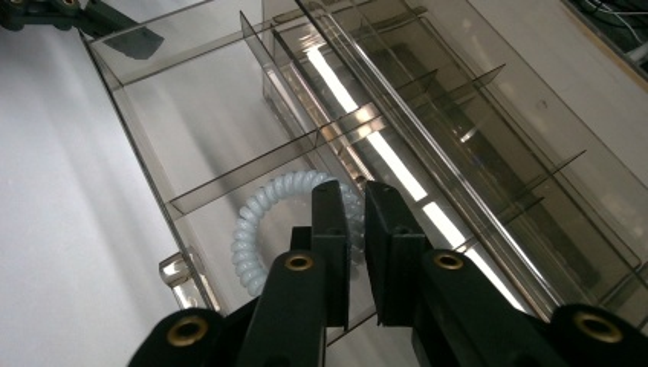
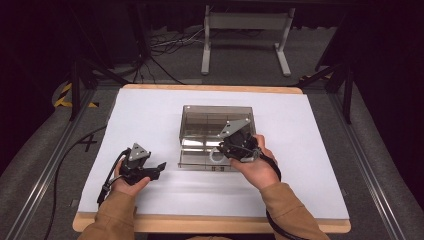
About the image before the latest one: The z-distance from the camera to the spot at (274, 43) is 18.2cm.
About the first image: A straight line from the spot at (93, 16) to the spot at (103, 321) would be 16.7cm long.
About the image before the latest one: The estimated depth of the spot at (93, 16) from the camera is 18.2cm.
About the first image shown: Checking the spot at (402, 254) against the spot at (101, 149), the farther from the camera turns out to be the spot at (101, 149).
